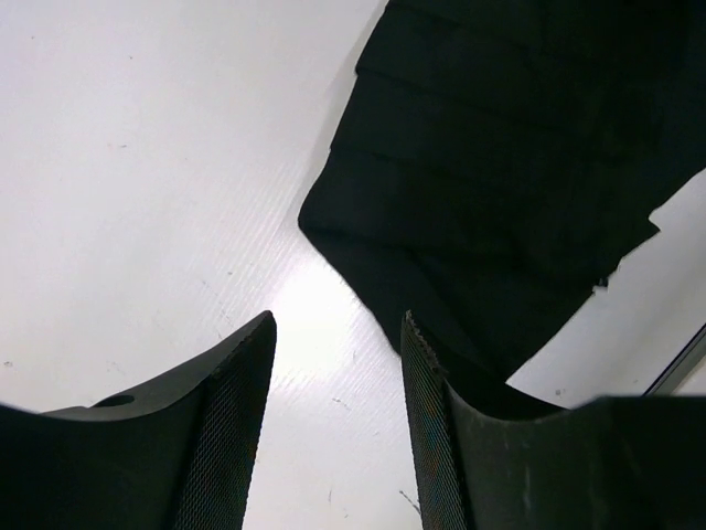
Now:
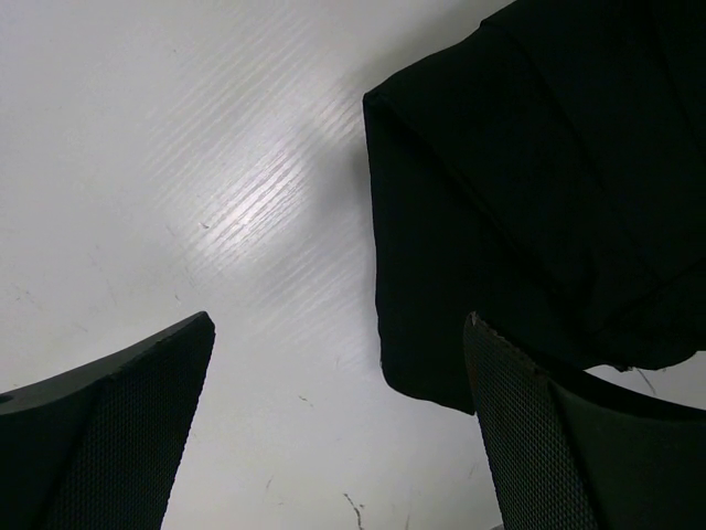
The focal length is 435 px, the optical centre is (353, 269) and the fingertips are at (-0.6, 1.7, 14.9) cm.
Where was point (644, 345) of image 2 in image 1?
[583, 259]
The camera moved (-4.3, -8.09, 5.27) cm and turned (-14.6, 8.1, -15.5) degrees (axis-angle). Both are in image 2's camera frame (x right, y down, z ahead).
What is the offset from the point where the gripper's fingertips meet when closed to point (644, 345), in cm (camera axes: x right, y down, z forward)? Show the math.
Same point in image 1: (583, 259)
Lens distortion: small
Without the rotation = (583, 259) rotated by (14.6, -8.1, 15.5) degrees = (523, 203)
Parallax in y = 203 - 345 = -142 px
Pixels from centre = 203 - 269 = -66 px
Depth = (focal length × move down - pixels from centre × move ahead) / parallax = (435 × (-8.09) - (-66) × 5.27) / (-142) = (-3519.15 - (-347.82)) / (-142) = -3171.33 / (-142) = 22.3 cm
Right of the camera ≈ 15.2 cm
Down from the camera ≈ 3.9 cm
Offset = (right, down, depth) - fingertips = (15.2, 3.9, 22.3) - (-0.6, 1.7, 14.9) = (15.8, 2.2, 7.4) cm
Between the fingers? no
